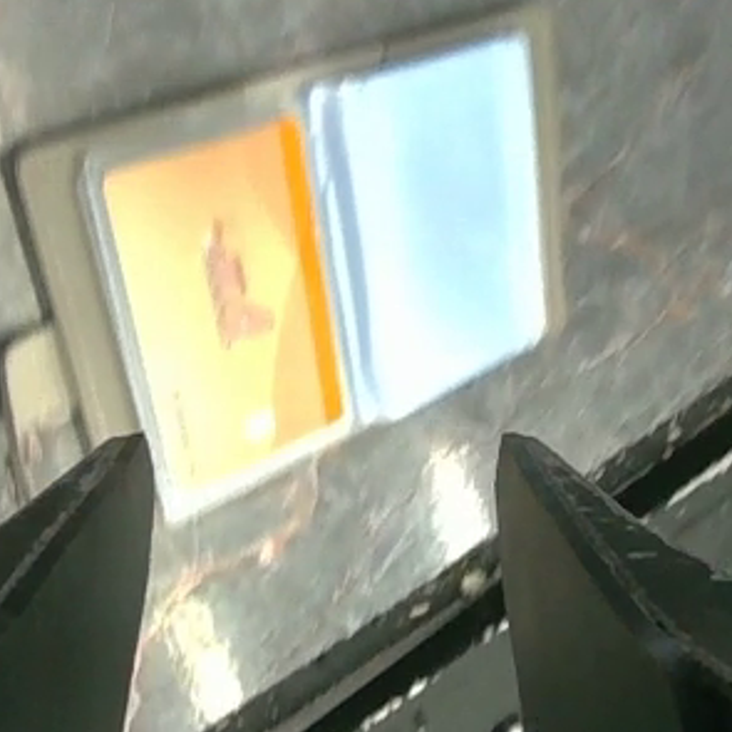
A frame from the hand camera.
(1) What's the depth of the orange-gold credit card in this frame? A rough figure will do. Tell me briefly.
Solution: 0.26 m or so.
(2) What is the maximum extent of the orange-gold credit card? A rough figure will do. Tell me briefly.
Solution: Around 0.08 m, longest side.
